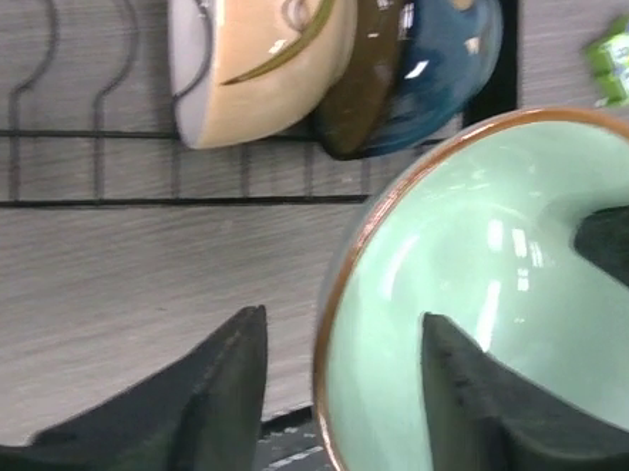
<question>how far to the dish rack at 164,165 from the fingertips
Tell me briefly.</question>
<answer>Looks like 20.8 centimetres.</answer>
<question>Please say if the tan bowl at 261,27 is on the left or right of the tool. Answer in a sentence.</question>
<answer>I'd say left.</answer>
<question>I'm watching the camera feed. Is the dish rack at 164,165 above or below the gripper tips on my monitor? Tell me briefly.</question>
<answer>The dish rack at 164,165 appears above the gripper tips in the picture.</answer>
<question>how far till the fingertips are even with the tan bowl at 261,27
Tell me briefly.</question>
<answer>Approximately 11.9 centimetres.</answer>
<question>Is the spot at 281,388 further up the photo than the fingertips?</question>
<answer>No.</answer>
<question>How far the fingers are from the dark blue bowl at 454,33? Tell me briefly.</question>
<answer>Around 14.8 centimetres, I'd say.</answer>
